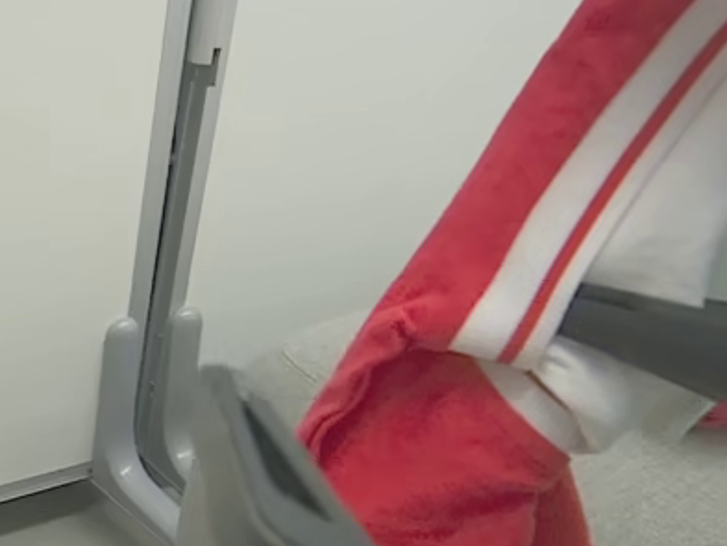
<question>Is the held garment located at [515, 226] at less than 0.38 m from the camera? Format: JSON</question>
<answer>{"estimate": true}</answer>
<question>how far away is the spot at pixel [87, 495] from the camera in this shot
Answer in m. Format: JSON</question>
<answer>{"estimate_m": 0.979}</answer>
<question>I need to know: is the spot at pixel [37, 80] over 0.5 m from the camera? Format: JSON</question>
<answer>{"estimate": true}</answer>
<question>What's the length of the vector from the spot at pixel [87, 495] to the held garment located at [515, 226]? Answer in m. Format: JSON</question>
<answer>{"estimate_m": 0.852}</answer>
